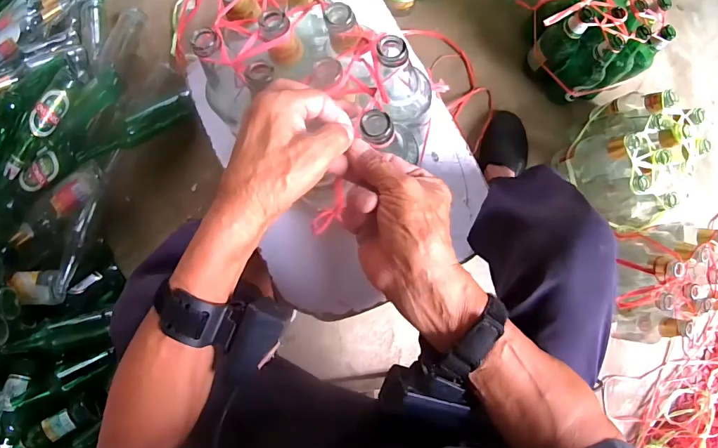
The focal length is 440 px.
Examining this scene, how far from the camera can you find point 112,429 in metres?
0.272

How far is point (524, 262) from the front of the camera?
396 mm

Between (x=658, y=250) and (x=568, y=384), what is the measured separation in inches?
19.58

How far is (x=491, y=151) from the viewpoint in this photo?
77.7 centimetres

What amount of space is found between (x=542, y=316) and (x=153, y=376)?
0.320 metres

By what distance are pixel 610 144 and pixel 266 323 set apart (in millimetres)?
606

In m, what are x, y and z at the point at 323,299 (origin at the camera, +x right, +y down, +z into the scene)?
(-0.047, 0.102, 0.582)

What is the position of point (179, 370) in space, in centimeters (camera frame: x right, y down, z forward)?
(-12.9, 10.8, 28.4)

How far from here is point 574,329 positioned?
1.136 ft

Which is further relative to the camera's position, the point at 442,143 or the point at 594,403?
the point at 442,143

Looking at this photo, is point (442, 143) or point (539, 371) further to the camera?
point (442, 143)

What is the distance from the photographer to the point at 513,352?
29.3cm

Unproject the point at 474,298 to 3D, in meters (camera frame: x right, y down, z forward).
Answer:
(0.082, 0.052, 0.298)

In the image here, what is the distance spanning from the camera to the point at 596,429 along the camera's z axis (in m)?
0.277

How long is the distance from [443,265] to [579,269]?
14.0 centimetres

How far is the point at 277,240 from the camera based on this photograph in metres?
0.595

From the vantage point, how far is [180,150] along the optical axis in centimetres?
82.0

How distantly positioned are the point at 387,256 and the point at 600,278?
0.649ft

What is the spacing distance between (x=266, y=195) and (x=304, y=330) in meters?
0.561

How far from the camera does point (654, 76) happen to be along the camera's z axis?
0.827m
